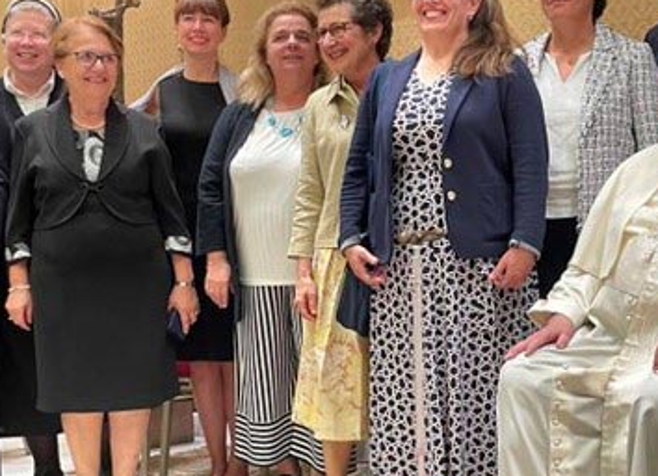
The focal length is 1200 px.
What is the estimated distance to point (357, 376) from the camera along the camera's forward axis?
390cm

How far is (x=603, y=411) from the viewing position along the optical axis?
2916 mm

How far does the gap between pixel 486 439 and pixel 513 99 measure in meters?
1.00

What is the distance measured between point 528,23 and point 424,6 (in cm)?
142

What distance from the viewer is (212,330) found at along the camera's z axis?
4493 millimetres

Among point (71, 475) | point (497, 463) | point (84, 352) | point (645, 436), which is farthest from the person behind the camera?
point (71, 475)

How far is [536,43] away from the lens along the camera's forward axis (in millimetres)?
3873

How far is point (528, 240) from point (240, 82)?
4.77 ft

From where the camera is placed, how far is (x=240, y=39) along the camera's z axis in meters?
6.33

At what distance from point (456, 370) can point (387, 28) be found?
1.28 m

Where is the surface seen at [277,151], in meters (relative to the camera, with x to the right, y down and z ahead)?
(-0.18, -0.30, 4.26)

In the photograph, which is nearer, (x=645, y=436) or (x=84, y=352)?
(x=645, y=436)

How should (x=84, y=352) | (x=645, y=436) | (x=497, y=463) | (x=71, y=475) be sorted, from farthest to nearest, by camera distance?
(x=71, y=475) → (x=84, y=352) → (x=497, y=463) → (x=645, y=436)

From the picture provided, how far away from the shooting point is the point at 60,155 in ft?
13.5

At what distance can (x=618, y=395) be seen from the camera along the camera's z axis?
2.88m

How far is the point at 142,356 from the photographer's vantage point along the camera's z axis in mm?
4148

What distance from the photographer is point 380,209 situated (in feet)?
12.0

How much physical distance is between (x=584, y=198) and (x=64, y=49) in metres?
1.85

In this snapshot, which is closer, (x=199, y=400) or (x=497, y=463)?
(x=497, y=463)

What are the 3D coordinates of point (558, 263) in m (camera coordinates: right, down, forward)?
(0.72, 0.08, 3.71)

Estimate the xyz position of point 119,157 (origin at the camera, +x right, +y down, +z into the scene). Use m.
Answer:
(-0.71, -0.27, 4.16)

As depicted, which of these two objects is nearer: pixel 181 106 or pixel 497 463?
pixel 497 463

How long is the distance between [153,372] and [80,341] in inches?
10.7
